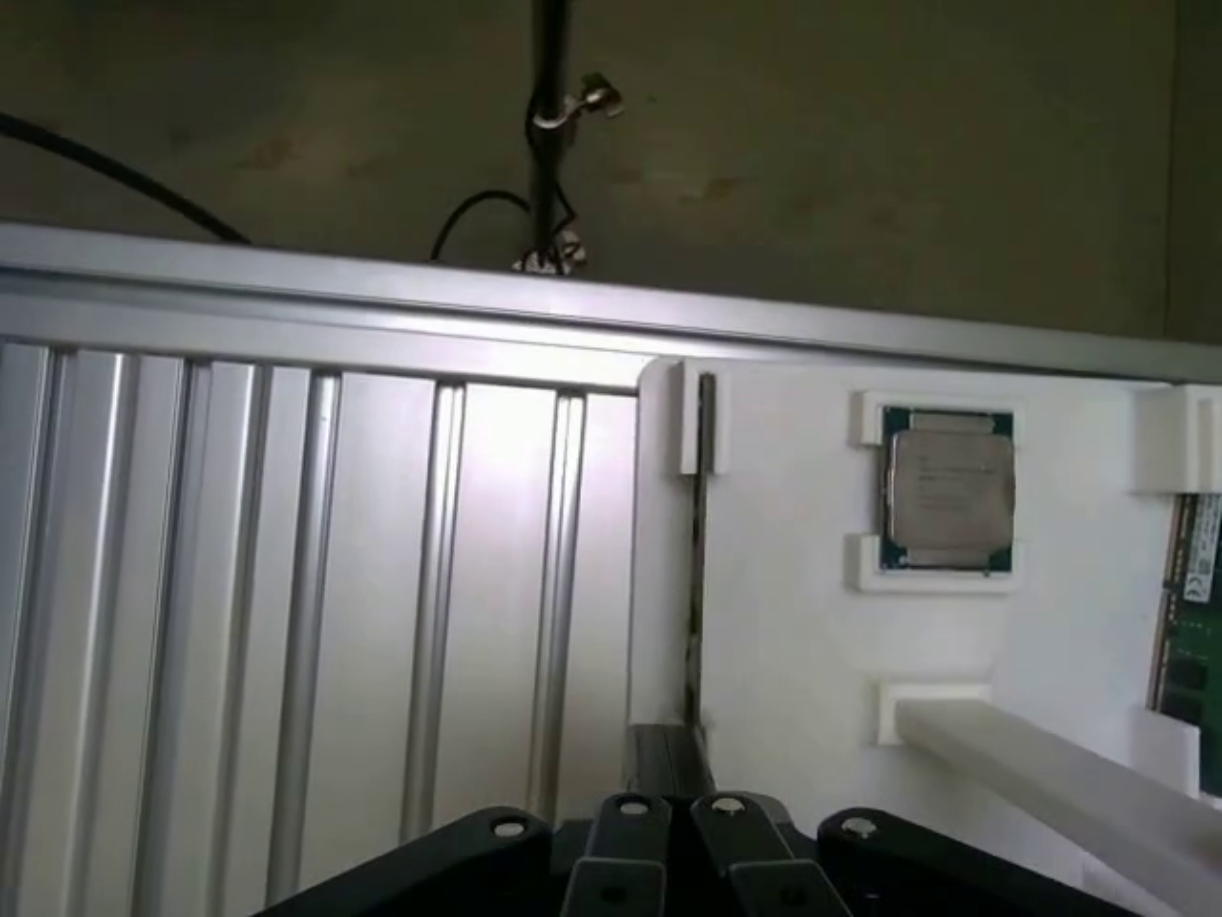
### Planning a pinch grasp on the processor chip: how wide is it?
Looks like 4.4 centimeters.

